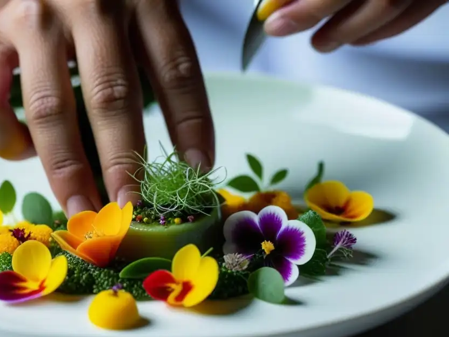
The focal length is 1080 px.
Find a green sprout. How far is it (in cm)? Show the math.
Pixel: (176, 185)
Endpoints: (136, 171), (219, 201)
Size in pixels = √((219 − 136)² + (201 − 171)²) = 88 px
Real size ≈ 3.3 cm
Distance from the camera = focal length × real size ÷ size in pixels = 1080 × 3.3 ÷ 88 = 40.5 cm
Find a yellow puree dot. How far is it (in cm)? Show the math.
Pixel: (113, 310)
Endpoints: (88, 308), (139, 314)
Size in pixels = √((139 − 88)² + (314 − 308)²) = 51 px
Real size ≈ 1.6 cm
Distance from the camera = focal length × real size ÷ size in pixels = 1080 × 1.6 ÷ 51 = 33.9 cm
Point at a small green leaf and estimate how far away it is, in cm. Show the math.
Pixel: (145, 268)
Endpoints: (119, 275), (172, 261)
Size in pixels = √((172 − 119)² + (275 − 261)²) = 55 px
Real size ≈ 1.9 cm
Distance from the camera = focal length × real size ÷ size in pixels = 1080 × 1.9 ÷ 55 = 37.3 cm
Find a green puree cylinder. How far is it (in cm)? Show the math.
Pixel: (171, 237)
Endpoints: (119, 249), (221, 228)
Size in pixels = √((221 − 119)² + (249 − 228)²) = 104 px
Real size ≈ 3.9 cm
Distance from the camera = focal length × real size ÷ size in pixels = 1080 × 3.9 ÷ 104 = 40.5 cm
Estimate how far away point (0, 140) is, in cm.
45.2
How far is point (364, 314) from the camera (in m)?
0.34
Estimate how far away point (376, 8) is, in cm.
48.3
